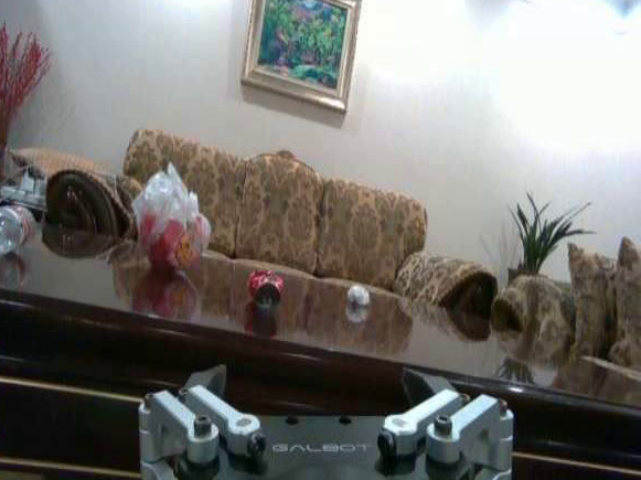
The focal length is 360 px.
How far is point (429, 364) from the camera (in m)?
0.594
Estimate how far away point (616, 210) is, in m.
2.973
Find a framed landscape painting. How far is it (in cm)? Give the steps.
Position in the image: (300, 41)
Endpoints: (247, 39), (354, 53)
Size in pixels = sqrt((354 - 247)^2 + (53 - 39)^2) = 108 px
Physical size ≈ 77.3 cm
Distance = focal length * physical size / size in pixels = 360 * 77.3 / 108 = 257.7 cm
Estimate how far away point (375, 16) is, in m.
2.614
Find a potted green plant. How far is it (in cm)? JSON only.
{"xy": [538, 236], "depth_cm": 261.3}
